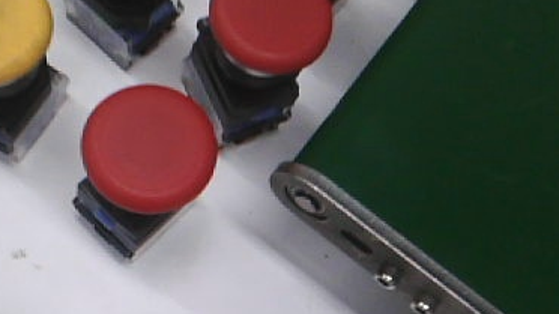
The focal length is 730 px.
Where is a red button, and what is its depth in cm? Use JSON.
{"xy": [149, 146], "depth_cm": 20.6}
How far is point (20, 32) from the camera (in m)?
0.211
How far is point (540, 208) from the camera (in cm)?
23.3
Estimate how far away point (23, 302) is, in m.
0.264
